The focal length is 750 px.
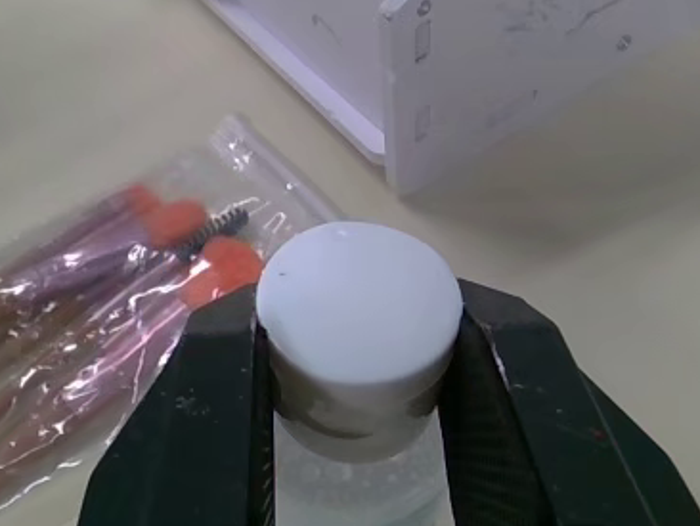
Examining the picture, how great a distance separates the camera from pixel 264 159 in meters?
0.233

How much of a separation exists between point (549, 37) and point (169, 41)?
0.141 m

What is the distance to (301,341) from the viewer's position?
0.080m

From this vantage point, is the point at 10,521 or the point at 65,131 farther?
the point at 65,131

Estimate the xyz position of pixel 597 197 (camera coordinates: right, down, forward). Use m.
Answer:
(0.069, -0.018, 0.215)

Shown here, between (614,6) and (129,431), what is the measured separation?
19.9 cm

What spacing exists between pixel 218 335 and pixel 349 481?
2.9 cm

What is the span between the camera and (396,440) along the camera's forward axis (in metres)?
0.089

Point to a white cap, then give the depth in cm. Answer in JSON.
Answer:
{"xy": [358, 305], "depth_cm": 8.3}

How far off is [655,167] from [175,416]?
18.9 cm

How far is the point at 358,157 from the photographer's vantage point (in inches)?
9.12

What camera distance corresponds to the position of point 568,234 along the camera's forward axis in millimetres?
208

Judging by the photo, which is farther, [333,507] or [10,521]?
[10,521]

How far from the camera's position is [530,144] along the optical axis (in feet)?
0.751

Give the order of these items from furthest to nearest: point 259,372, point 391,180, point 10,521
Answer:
1. point 391,180
2. point 10,521
3. point 259,372

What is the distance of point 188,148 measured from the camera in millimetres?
239

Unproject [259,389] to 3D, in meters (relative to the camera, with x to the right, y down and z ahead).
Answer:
(-0.009, 0.012, 0.073)

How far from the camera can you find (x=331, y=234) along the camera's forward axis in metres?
0.090
